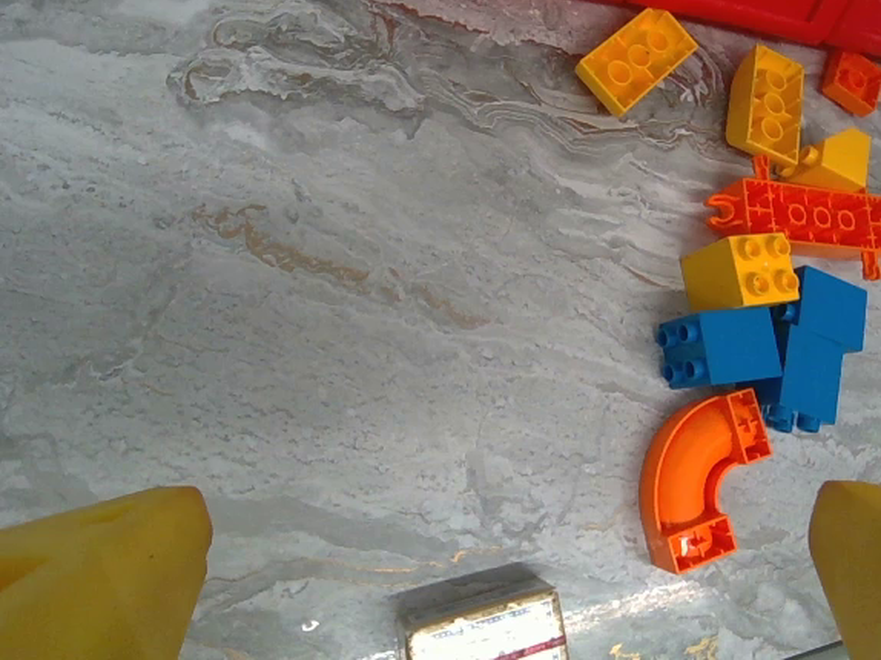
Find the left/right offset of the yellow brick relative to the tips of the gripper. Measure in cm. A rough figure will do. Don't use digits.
Right by six centimetres.
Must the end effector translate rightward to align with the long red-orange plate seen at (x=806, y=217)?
Yes.
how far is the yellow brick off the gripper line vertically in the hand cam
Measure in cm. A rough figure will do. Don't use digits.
Up by five centimetres.
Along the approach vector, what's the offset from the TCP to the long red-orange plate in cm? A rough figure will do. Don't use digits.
Twenty-two centimetres.
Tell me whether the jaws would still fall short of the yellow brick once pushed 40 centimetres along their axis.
No.
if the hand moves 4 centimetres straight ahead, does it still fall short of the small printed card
Yes.
